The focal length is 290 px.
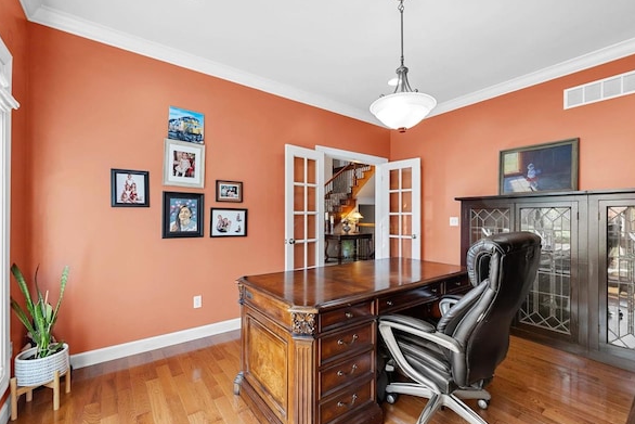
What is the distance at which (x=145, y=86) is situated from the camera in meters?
2.75

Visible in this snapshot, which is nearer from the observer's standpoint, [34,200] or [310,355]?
[310,355]

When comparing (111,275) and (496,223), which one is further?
(496,223)

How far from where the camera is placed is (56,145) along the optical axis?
2.35m

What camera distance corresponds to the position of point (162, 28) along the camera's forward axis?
2.54 m

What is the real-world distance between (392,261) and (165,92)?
8.89ft

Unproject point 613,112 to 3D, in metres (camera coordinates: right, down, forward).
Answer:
(2.78, -0.93, 2.65)

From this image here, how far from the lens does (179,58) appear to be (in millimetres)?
2896

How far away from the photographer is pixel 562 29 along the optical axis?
241cm

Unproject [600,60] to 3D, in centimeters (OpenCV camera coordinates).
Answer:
(271, -145, 271)

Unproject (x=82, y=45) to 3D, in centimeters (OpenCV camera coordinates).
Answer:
(-193, -137, 248)

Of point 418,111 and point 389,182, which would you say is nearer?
point 418,111

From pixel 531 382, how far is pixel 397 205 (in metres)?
2.79

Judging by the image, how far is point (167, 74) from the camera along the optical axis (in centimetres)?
286

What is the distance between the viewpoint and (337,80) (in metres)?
3.42

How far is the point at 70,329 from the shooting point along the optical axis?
2395mm

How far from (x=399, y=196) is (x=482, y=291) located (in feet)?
10.3

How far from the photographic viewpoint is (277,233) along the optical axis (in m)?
3.54

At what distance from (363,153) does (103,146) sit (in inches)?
124

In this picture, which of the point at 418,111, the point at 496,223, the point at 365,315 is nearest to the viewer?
the point at 365,315

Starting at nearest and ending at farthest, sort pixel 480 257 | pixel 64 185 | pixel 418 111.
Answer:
pixel 480 257 → pixel 418 111 → pixel 64 185

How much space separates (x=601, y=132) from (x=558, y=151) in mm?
350

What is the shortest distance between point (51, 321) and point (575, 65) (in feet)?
16.3
